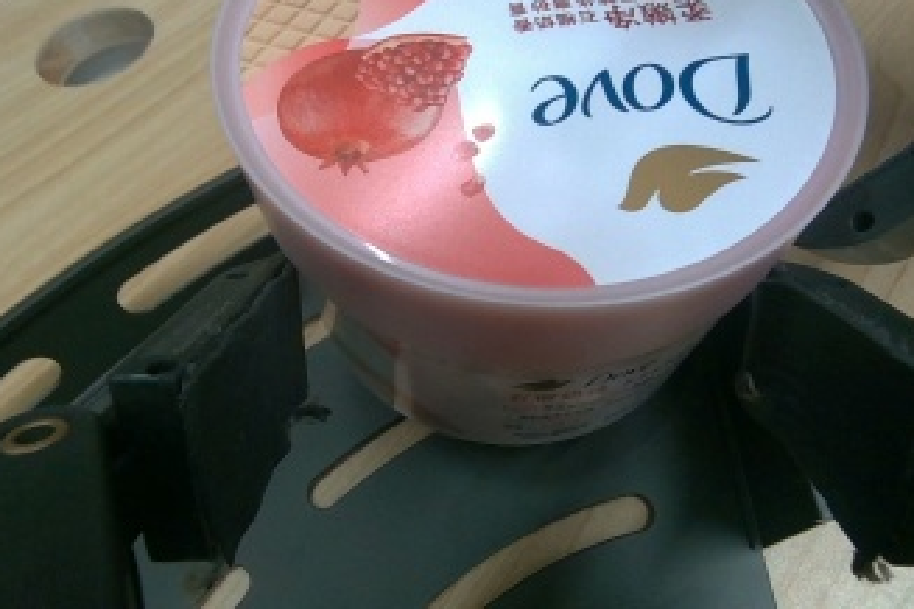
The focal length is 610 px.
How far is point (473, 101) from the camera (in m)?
0.076
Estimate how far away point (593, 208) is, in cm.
6.8
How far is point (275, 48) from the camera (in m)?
0.080
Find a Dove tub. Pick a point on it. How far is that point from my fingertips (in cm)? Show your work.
Where the fingertips would meet: pixel (521, 314), depth ≈ 11.4 cm
Dove tub: pixel (546, 121), depth ≈ 7.4 cm
Forward = object depth - fingertip depth = 7.4 - 11.4 = -4.0 cm
Right of the fingertips ≈ 0.0 cm
Down from the fingertips ≈ -2.6 cm
Total distance = √(forward² + right² + down²) = √((-4.0)² + 0.0² + (-2.6)²) = 4.8 cm
